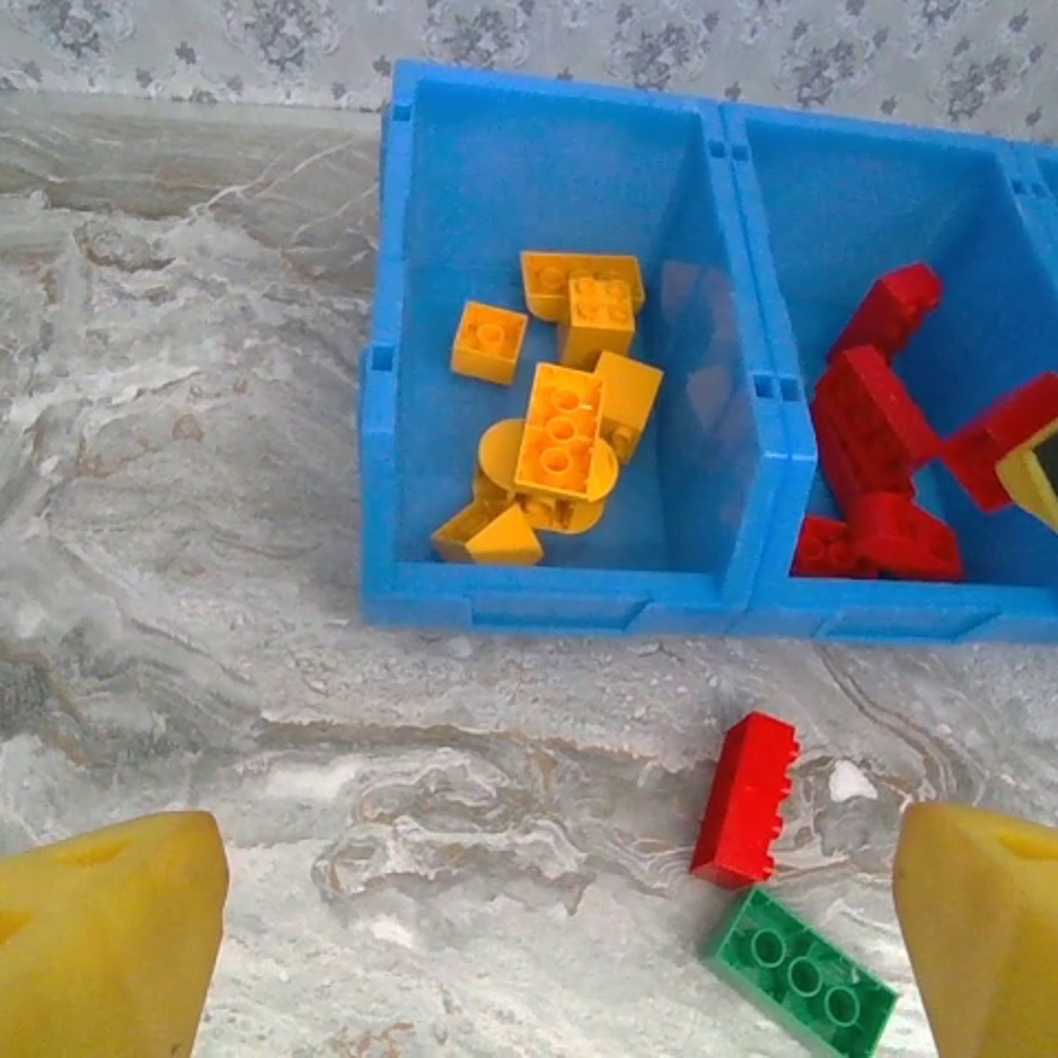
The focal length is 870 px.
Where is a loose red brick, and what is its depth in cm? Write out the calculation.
Pixel: (746, 796)
Endpoints: (727, 886), (769, 715)
Apparent size = sqrt((769 - 727)^2 + (886 - 715)^2) = 176 px
Physical size ≈ 6.8 cm
Distance from the camera = focal length * physical size / apparent size = 870 * 6.8 / 176 = 33.6 cm
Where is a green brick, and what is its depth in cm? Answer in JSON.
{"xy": [801, 973], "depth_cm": 31.9}
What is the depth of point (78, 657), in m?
0.35
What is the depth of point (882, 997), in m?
0.31
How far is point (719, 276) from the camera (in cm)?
36.7
